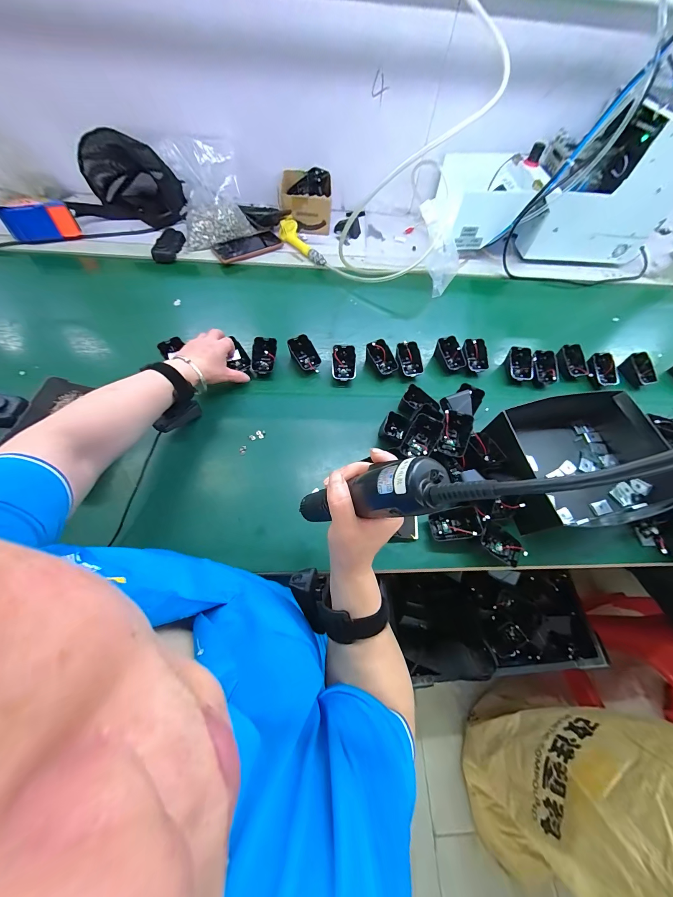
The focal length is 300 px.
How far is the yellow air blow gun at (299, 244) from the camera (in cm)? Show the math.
Edge pixels: (285, 216), (325, 268)
Actual size ≈ 16.3 cm
Size in pixels = √((325 − 285)² + (268 − 216)²) = 66 px
Distance = focal length × actual size ÷ size in pixels = 300 × 16.3 ÷ 66 = 74.1 cm
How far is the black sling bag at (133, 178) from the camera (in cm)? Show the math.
Edge pixels: (79, 169), (183, 190)
Actual size ≈ 25.7 cm
Size in pixels = √((183 − 79)² + (190 − 169)²) = 106 px
Distance = focal length × actual size ÷ size in pixels = 300 × 25.7 ÷ 106 = 72.7 cm
